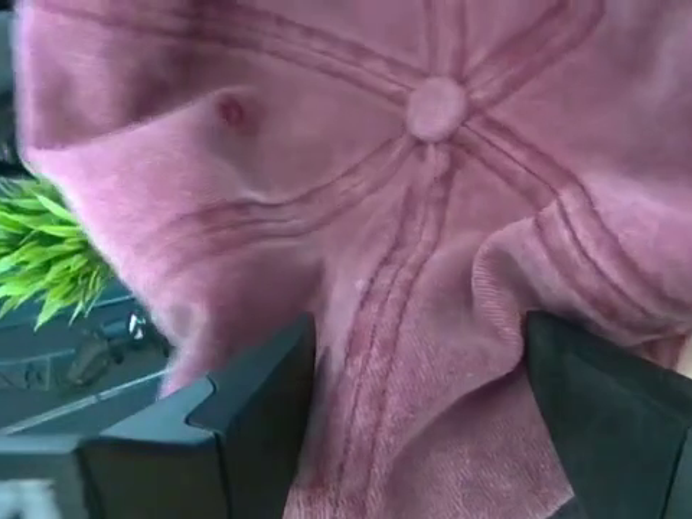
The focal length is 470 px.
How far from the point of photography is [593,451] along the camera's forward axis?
7.4 cm

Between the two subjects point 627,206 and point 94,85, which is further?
point 94,85

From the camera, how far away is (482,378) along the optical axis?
99 mm

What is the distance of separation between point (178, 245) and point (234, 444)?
0.068 metres

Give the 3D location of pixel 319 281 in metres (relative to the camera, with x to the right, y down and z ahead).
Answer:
(-0.007, 0.006, 0.122)

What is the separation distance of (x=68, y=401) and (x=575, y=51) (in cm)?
68.2

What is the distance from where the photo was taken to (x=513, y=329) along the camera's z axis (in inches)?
3.94

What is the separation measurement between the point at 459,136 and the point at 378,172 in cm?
2.3

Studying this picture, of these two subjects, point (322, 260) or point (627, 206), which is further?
point (322, 260)

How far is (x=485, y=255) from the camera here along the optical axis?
0.333 ft

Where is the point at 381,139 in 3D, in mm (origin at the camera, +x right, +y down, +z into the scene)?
(10, -32, 126)

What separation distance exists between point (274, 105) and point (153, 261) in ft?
0.170

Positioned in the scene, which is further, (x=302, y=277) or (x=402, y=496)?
(x=302, y=277)

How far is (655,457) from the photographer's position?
58 mm

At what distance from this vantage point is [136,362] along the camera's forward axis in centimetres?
70.7

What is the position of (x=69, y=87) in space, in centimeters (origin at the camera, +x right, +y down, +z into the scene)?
(-7.2, -4.5, 12.9)

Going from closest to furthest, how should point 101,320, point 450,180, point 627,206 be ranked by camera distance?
point 627,206 → point 450,180 → point 101,320

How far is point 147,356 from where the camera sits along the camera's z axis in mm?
720

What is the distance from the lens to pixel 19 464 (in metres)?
0.037

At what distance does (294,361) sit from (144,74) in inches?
3.57

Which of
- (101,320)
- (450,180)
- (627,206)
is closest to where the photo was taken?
(627,206)

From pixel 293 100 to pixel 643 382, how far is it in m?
0.107

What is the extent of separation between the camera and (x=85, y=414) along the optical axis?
0.609 meters
